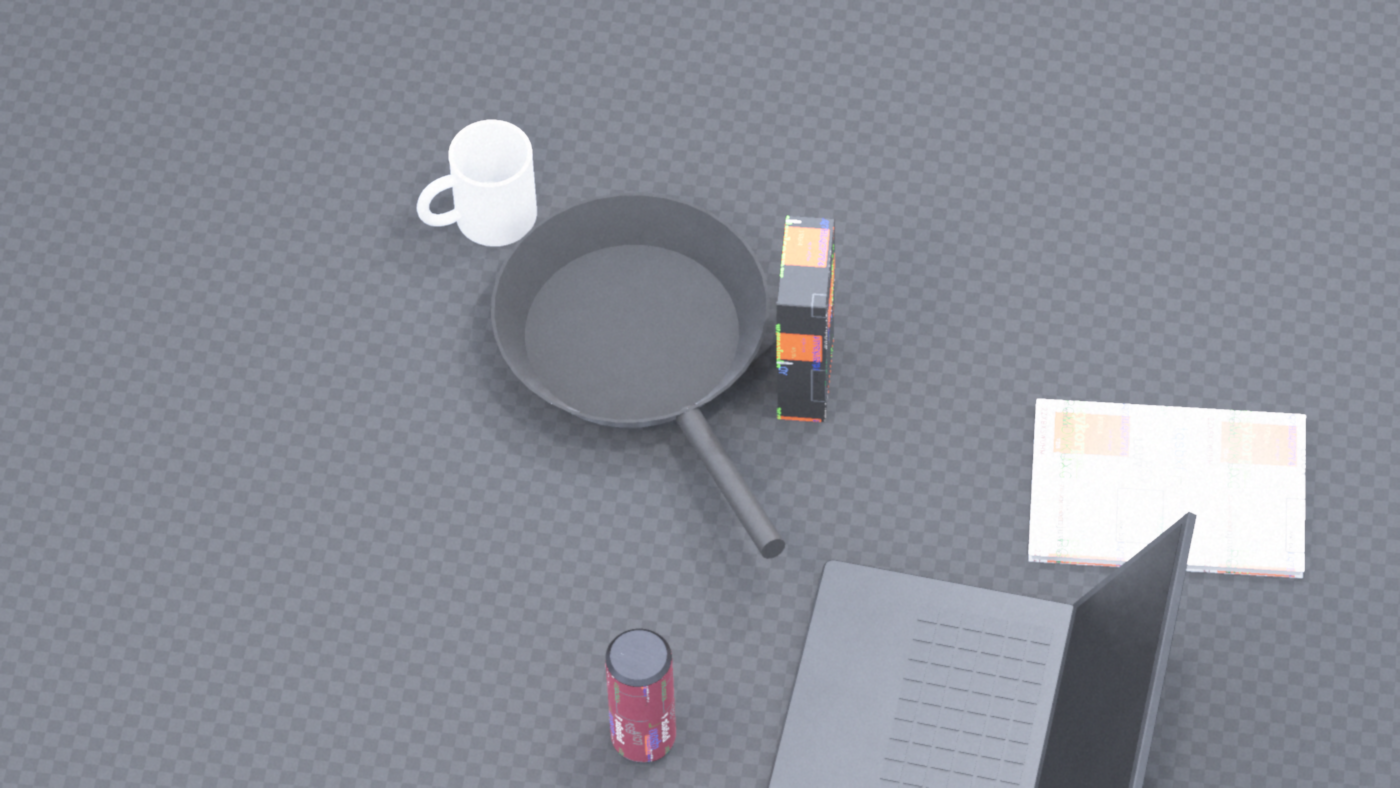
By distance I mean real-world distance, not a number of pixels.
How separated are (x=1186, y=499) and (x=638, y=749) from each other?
519 millimetres

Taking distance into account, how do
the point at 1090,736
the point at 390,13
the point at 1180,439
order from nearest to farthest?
the point at 1090,736 < the point at 1180,439 < the point at 390,13

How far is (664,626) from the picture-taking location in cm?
364.9

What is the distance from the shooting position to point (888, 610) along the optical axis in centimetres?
363.9

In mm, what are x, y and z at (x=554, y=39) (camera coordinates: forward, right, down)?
(3991, -132, -322)

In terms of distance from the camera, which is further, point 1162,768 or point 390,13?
point 390,13

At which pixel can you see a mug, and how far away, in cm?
[487,184], 379.2 cm

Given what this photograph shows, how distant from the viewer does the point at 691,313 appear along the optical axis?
150.27 inches

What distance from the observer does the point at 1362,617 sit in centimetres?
364.0

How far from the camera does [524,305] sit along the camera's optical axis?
12.524ft

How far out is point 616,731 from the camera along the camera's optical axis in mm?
3551

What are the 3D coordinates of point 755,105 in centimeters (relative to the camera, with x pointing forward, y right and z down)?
(394.5, 5.0, -25.9)

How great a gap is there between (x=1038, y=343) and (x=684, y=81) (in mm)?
422

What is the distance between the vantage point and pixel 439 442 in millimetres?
3754

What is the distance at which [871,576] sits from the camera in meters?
3.658

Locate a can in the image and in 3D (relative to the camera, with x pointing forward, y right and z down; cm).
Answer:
(641, 695), at (348.1, -4.6, 23.9)

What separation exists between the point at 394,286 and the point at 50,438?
1.076 ft

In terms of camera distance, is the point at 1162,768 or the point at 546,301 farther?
the point at 546,301

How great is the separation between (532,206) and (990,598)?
555 mm
